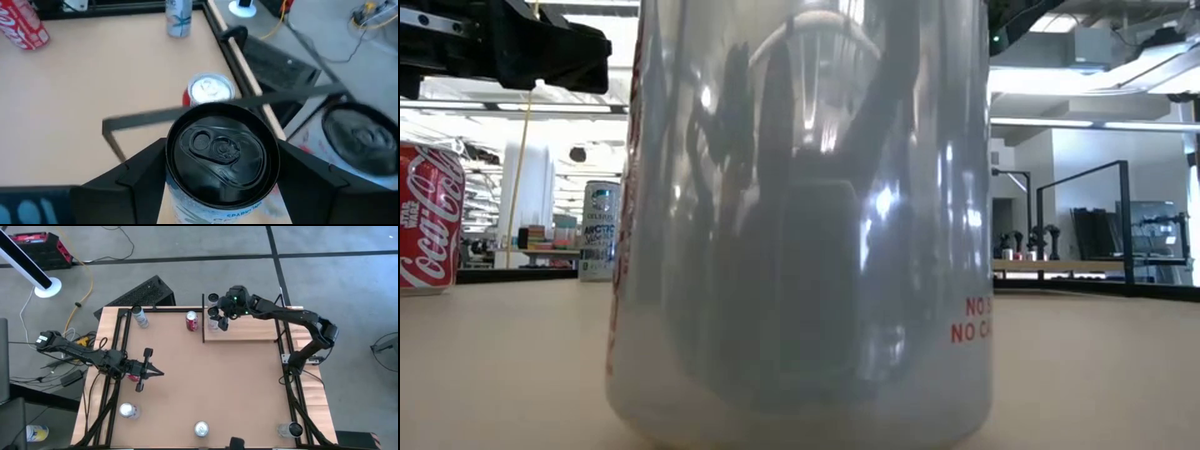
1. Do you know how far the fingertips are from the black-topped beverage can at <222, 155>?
1.7cm.
